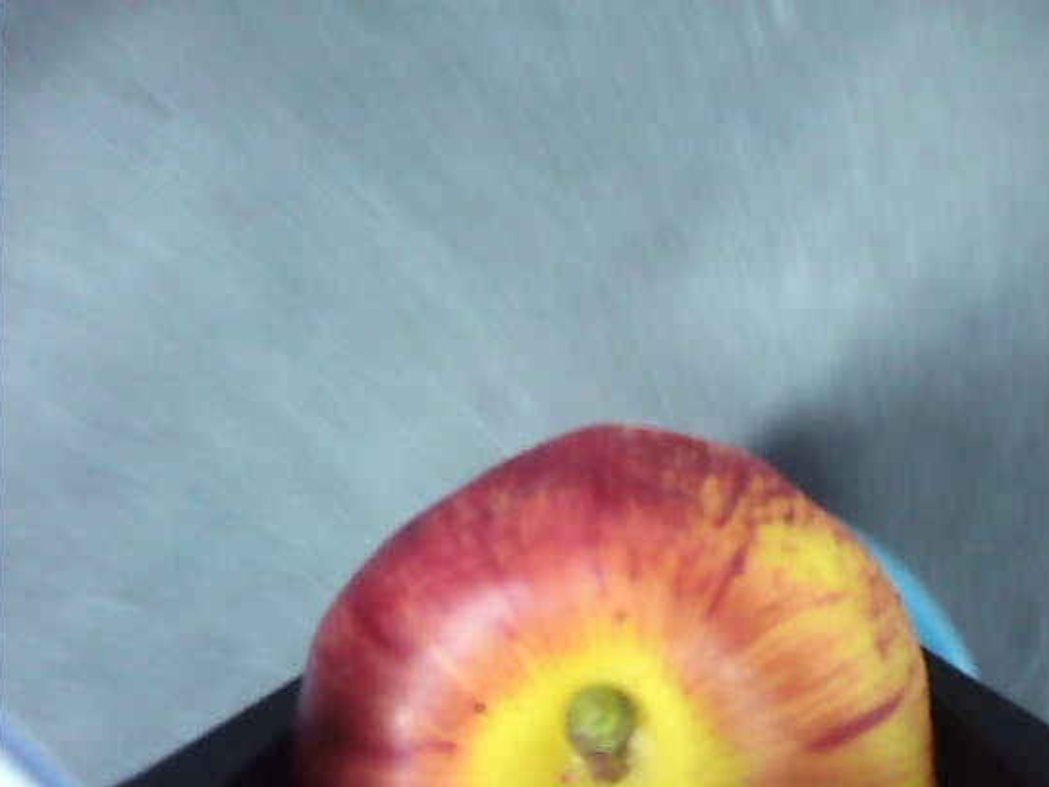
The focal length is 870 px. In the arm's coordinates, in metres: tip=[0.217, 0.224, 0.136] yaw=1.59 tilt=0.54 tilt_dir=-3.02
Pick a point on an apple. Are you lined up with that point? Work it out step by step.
Apple: at (618, 689)
Spot straight below the gripper: (633, 669)
Gap right in the picture ~ 0.000 m
Gap up in the picture ~ 0.002 m
Picture right, in the arm's axes = (cos(yaw), sin(yaw)) = (cos(1.59), sin(1.59)) = (-0.019, 1.000)
Picture up, in the arm's axes = (-sin(yaw), cos(yaw)) = (-1.000, -0.019)
Move = gap right * picture right + gap up * picture up = 0.000 * (-0.019, 1.000) + 0.002 * (-1.000, -0.019) = (-0.002, 0.000) m
Goal = tip + move = (0.217, 0.224) + (-0.002, 0.000) = (0.215, 0.224) m
Distance to move = sqrt((-0.002)**2 + 0.000**2) = 0.002 m
Lined up (within 0.02 m)? 0.002 < 0.02, so yes
